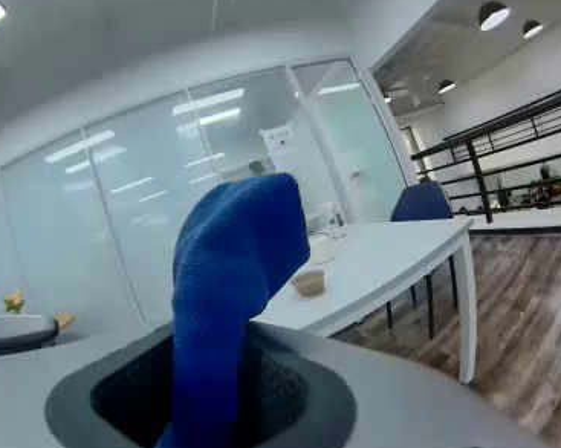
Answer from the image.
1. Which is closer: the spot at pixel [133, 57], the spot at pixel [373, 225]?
the spot at pixel [373, 225]
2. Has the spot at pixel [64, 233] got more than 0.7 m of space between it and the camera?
yes
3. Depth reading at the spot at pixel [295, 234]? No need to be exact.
about 0.1 m
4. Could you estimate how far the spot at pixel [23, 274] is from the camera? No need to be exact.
about 1.3 m
